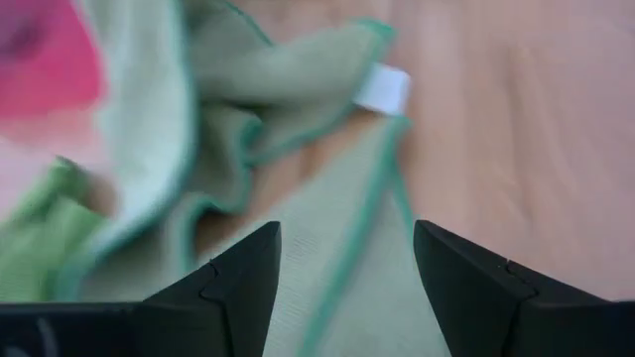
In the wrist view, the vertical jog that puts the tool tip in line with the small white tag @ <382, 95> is 4 cm up.
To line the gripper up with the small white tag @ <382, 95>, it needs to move 3 cm to the right.
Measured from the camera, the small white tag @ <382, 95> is 19 cm away.
